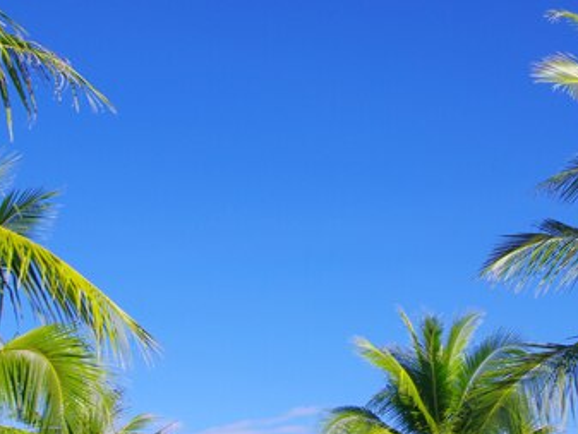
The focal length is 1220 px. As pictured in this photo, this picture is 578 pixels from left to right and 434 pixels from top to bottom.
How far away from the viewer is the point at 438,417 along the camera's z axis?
72.6 feet

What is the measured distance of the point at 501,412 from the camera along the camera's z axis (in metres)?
12.7

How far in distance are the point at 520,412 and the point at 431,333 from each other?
10141 millimetres

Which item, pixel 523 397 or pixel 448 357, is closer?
pixel 523 397

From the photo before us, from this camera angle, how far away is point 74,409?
10.6 metres

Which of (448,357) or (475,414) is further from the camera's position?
(448,357)

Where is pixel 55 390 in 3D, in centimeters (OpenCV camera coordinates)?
(-204, 151, 1076)

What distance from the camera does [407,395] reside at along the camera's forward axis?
22135mm

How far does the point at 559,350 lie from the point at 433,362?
34.0ft

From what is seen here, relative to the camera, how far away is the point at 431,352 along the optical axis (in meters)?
22.5

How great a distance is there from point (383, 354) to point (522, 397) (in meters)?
10.4

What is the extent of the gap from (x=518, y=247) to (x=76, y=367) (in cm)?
477

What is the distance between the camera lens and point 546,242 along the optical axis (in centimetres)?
1265

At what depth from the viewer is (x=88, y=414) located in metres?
11.8

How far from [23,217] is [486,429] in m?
5.39

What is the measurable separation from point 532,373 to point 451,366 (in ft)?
33.8

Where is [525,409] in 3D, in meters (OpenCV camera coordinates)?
(2.44, 1.98, 12.53)

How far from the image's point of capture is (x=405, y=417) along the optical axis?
2232 cm

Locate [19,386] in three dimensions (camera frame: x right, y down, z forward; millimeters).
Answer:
(-2513, 1585, 11504)

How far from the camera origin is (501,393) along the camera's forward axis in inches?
491
